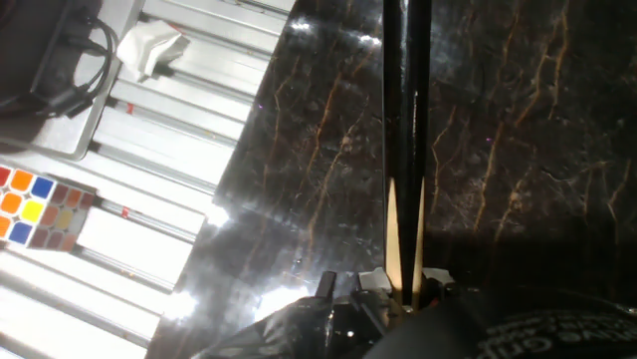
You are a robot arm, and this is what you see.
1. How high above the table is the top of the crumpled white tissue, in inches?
It reaches 0.8 inches.
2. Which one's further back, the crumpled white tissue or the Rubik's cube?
I think the crumpled white tissue.
